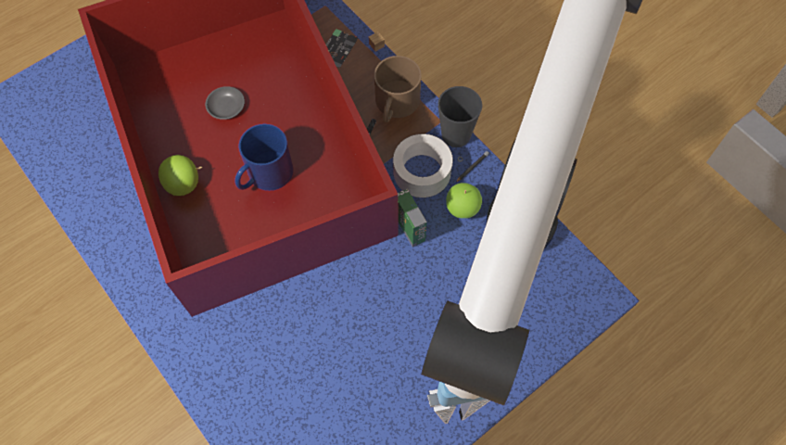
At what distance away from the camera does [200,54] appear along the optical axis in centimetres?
162.2

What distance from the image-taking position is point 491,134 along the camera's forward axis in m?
2.542

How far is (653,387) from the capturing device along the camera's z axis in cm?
218.6

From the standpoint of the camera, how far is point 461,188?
1.419 metres

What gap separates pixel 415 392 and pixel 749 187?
5.115 feet

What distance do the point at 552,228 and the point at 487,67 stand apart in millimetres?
1359

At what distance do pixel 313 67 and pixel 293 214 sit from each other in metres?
0.327

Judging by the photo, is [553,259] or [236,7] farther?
[236,7]

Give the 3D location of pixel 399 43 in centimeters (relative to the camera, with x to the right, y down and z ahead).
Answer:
(2.4, -62.5, 270.2)

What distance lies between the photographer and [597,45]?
94.2cm

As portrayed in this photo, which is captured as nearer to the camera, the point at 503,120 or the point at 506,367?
the point at 506,367

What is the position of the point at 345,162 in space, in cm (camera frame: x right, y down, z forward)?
(-9.3, -11.6, 150.9)

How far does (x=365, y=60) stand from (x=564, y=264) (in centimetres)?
58.9

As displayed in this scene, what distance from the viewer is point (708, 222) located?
7.884 feet

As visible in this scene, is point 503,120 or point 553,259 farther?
point 503,120

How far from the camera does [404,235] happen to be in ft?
4.745

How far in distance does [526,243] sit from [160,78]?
0.979 metres

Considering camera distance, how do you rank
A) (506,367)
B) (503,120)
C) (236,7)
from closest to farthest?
(506,367)
(236,7)
(503,120)

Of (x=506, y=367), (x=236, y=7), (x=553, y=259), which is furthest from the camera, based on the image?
(x=236, y=7)

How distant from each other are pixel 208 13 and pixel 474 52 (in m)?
1.287

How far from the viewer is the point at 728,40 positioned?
106.23 inches

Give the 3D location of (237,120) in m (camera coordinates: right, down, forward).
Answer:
(-0.311, -0.205, 1.552)

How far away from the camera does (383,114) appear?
1.559 meters
